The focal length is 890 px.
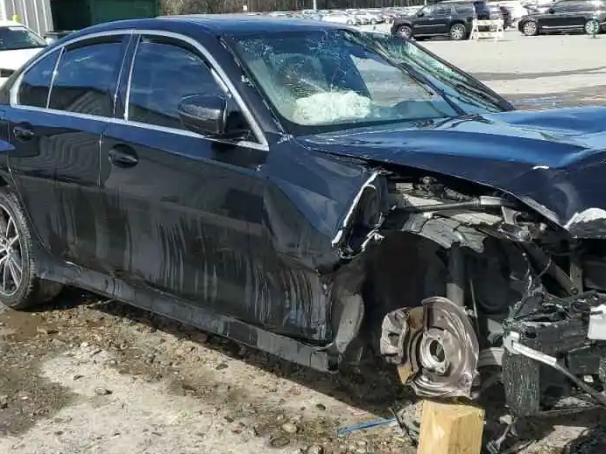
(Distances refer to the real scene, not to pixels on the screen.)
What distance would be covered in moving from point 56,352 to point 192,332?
79cm

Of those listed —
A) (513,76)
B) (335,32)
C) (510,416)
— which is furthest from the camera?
(513,76)

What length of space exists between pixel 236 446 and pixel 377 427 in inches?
26.1

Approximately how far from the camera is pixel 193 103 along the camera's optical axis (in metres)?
3.97

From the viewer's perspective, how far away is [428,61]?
5040 millimetres

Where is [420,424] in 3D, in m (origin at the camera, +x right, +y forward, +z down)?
(0.52, 3.84, 0.87)

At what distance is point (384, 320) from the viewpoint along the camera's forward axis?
3743 mm

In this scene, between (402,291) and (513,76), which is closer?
(402,291)

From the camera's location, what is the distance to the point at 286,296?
12.6ft

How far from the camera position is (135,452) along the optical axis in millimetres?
4058

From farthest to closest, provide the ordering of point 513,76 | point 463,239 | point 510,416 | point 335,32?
point 513,76
point 335,32
point 510,416
point 463,239

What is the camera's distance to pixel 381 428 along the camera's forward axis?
413cm

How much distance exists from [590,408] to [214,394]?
2.01 metres

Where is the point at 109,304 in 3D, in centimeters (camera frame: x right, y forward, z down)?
(-129, 608, 52)

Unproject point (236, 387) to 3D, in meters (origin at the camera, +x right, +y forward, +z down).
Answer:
(-0.34, 4.67, 0.84)

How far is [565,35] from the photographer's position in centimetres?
4177

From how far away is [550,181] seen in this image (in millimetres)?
3159

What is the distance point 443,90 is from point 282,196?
1.37 metres

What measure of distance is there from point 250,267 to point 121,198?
3.34 feet

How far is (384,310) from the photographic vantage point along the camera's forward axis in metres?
3.81

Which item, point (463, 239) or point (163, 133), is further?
point (163, 133)

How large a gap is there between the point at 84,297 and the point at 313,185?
121 inches

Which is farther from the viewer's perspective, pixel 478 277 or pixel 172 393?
pixel 172 393
